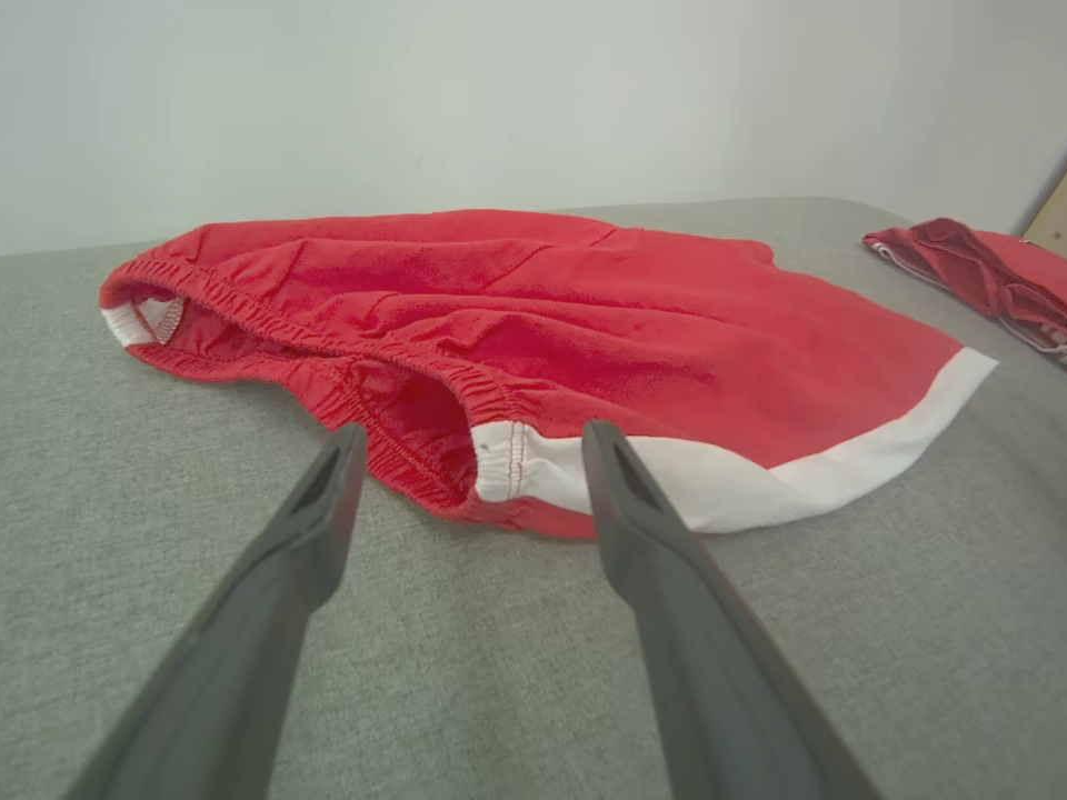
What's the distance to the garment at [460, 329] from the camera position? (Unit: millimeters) 211 mm
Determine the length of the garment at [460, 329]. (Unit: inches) 14.5 in
